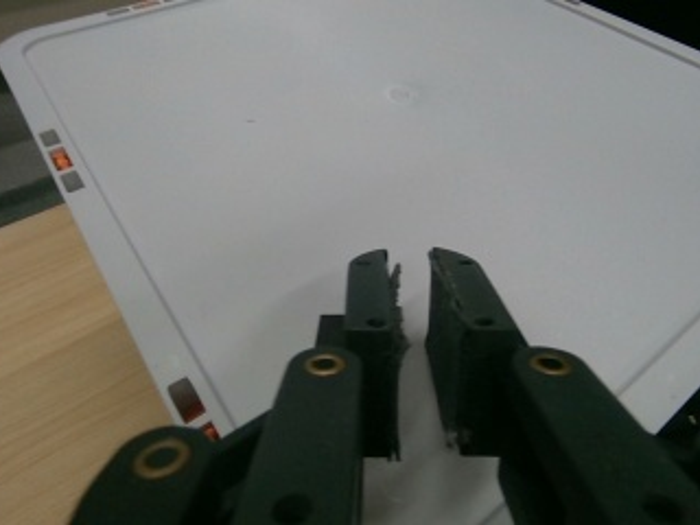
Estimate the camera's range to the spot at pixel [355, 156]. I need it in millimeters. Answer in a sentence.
The spot at pixel [355, 156] lies at roughly 153 millimeters from the camera.
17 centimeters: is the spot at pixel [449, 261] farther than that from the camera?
No
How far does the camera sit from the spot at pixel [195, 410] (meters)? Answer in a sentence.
The range from the camera to the spot at pixel [195, 410] is 0.094 meters.
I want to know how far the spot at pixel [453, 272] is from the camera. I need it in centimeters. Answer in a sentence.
The range from the camera to the spot at pixel [453, 272] is 8.9 centimeters.
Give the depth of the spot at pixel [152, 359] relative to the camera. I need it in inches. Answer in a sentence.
Looking through the camera, the spot at pixel [152, 359] is about 4.0 inches away.
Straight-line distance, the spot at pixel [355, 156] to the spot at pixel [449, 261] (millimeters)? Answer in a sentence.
Taking depth into account, the spot at pixel [355, 156] and the spot at pixel [449, 261] are 71 millimeters apart.
